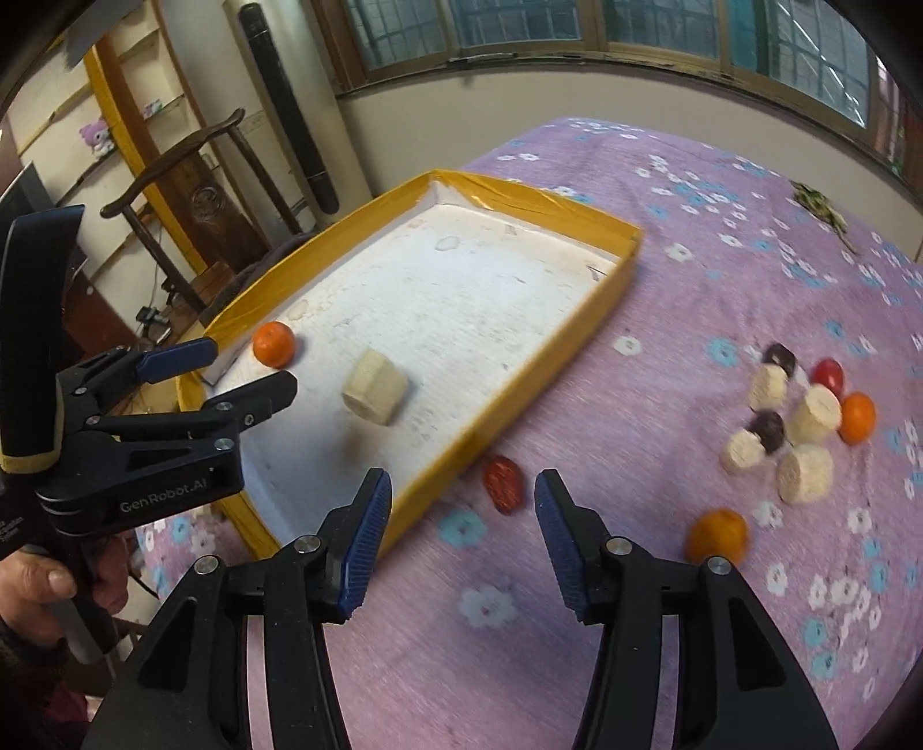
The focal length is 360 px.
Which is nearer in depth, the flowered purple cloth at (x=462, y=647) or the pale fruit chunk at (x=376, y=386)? the flowered purple cloth
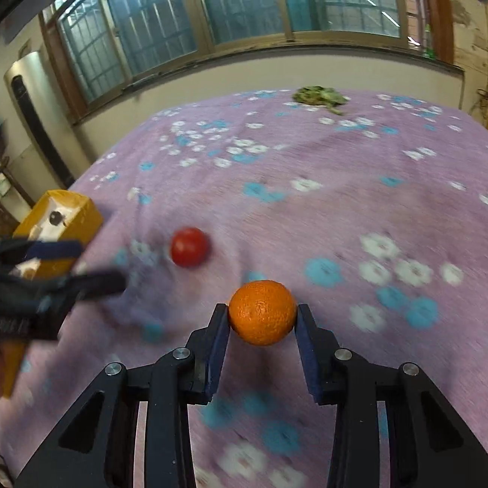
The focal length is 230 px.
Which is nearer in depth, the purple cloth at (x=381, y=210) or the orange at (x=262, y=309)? the orange
